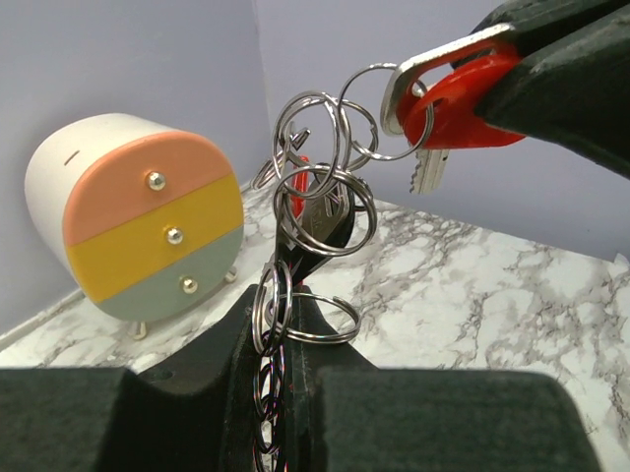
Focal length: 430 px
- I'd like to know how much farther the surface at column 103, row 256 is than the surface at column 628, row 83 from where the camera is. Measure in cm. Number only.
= 35.9
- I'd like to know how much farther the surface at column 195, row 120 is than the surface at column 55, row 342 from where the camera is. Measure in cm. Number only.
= 19.8
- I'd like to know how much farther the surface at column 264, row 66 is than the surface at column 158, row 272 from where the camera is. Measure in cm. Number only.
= 34.6
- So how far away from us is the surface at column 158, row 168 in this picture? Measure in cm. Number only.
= 47.6
